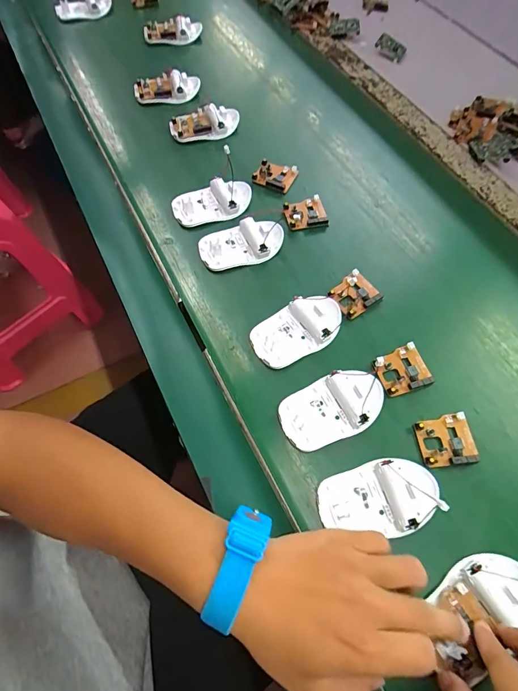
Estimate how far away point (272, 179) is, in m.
0.488
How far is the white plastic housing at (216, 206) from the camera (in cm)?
45.9
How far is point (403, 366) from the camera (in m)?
0.361
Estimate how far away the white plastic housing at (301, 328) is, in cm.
38.0
